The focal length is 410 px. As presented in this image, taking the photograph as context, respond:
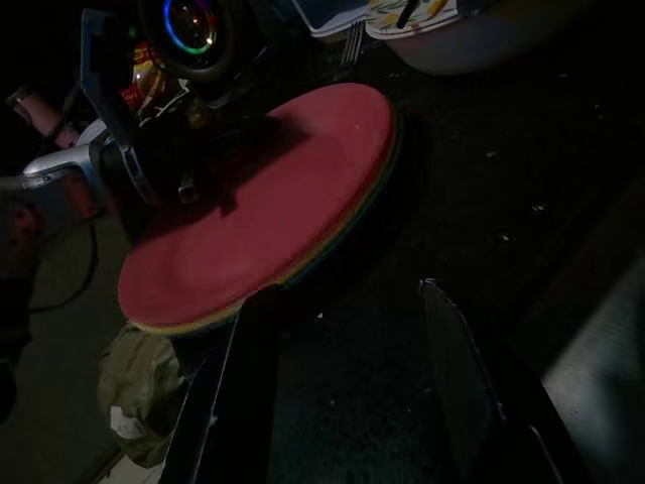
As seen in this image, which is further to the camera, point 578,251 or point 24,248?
point 24,248

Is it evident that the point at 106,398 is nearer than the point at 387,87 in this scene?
No

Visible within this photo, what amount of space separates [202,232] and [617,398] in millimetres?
231

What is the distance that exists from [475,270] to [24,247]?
0.288 m

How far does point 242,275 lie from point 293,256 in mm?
34

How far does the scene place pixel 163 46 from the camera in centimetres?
47.7

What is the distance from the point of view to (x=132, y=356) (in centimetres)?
89.6

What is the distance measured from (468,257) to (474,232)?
13mm

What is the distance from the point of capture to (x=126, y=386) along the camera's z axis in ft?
2.858

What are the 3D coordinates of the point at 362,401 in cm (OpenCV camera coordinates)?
(1.6, 6.5, 15.3)

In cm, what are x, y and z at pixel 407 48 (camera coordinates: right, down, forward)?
(5.2, -10.8, 24.1)

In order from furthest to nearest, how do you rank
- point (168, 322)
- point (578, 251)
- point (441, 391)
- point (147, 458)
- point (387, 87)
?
point (147, 458), point (387, 87), point (168, 322), point (578, 251), point (441, 391)

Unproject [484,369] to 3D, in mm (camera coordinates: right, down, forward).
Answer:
(29, 24, 71)

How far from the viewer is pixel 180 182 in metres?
0.289

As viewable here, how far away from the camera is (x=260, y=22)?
0.471 meters

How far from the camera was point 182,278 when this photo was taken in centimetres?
24.5

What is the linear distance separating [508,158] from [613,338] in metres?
0.091

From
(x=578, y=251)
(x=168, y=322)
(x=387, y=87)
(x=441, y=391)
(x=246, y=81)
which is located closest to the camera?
(x=441, y=391)

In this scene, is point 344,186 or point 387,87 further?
point 387,87

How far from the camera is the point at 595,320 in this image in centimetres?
13.5

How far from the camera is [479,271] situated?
162 millimetres

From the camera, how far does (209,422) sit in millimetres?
65

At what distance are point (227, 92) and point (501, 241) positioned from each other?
454 millimetres
